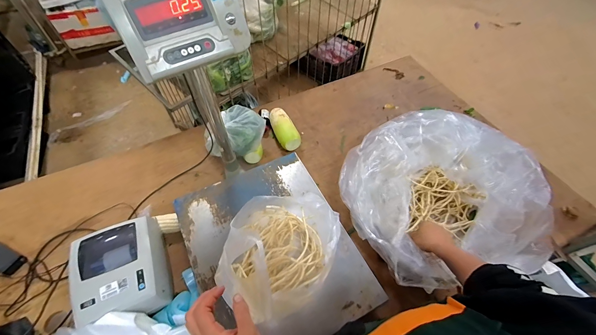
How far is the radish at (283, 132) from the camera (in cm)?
105.2
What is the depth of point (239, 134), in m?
0.90
